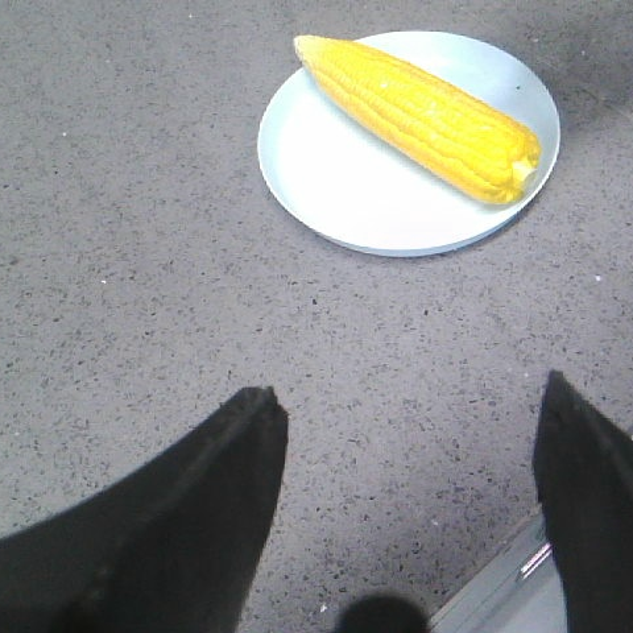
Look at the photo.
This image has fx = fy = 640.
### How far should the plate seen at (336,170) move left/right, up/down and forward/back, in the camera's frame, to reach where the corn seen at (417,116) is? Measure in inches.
right by 1.9, up by 0.9 and back by 1.4

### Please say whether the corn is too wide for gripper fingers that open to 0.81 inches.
yes

